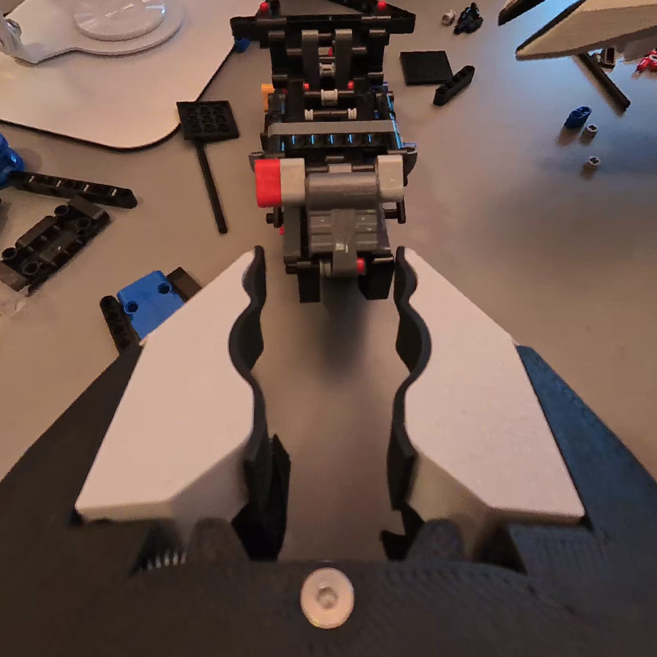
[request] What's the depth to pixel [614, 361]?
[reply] 19.7 cm
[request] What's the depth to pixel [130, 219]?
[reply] 22.8 cm
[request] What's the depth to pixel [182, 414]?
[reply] 7.8 cm
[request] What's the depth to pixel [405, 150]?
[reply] 16.8 cm
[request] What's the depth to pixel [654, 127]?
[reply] 26.1 cm
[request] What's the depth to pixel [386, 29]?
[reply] 19.9 cm
